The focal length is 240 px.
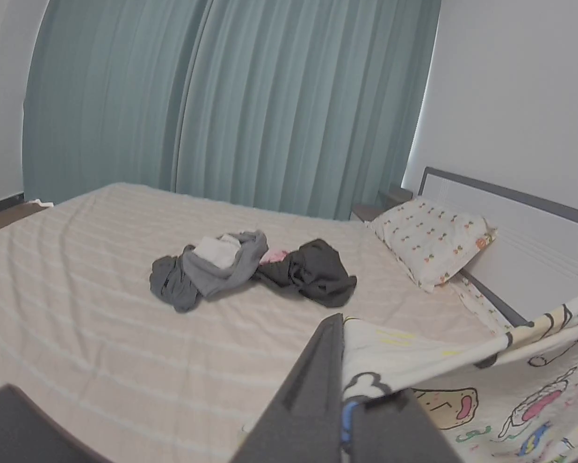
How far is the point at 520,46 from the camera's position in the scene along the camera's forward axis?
56.5 centimetres

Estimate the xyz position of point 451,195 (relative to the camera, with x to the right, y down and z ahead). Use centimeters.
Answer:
(85.6, -17.1, 108.9)

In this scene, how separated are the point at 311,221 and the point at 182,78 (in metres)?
1.270

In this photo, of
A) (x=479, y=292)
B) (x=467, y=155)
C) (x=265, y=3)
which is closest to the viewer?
(x=479, y=292)

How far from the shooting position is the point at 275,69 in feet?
4.573

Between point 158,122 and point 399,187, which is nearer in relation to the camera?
point 158,122

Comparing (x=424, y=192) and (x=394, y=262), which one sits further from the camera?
(x=424, y=192)

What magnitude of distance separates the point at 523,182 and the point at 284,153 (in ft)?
4.561

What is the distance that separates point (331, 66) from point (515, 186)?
132.6 centimetres

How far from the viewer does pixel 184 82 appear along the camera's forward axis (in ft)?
4.585

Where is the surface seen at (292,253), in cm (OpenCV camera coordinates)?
(0.8, 6.2, 69.8)

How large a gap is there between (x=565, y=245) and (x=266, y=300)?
94.9 cm

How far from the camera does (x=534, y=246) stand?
572mm

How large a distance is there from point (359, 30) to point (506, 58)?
102.3 cm

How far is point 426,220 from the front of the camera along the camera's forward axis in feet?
3.599

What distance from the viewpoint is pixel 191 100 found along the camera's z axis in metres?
1.445

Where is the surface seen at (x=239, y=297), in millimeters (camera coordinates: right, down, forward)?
(-144, 188, 698)

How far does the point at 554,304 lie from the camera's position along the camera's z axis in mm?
470

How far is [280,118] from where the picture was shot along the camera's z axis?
4.979 ft

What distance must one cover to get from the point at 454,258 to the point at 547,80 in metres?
0.840

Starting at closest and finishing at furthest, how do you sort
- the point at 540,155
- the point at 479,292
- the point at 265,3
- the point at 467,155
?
the point at 540,155 → the point at 479,292 → the point at 467,155 → the point at 265,3

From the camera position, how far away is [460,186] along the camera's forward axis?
3.350 ft

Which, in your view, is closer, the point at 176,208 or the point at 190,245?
the point at 190,245
